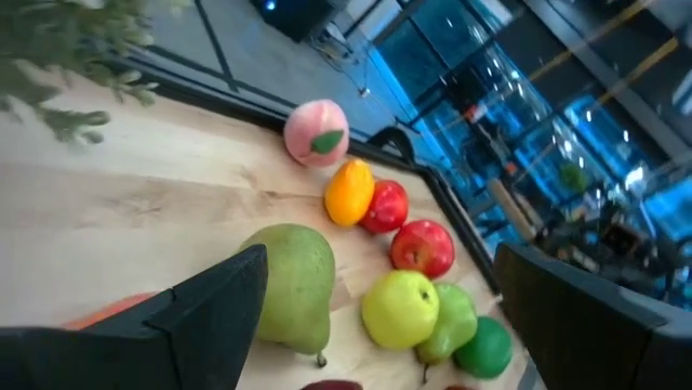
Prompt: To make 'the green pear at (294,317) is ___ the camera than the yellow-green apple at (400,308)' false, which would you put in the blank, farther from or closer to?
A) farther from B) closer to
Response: A)

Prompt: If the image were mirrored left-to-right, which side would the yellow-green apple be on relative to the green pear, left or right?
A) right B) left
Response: B)

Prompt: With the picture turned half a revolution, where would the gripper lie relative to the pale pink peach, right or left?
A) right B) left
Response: B)

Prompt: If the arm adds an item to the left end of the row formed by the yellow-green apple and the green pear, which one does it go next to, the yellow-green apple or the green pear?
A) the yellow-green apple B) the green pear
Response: B)

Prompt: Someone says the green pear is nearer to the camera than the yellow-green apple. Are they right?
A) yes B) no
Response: A)

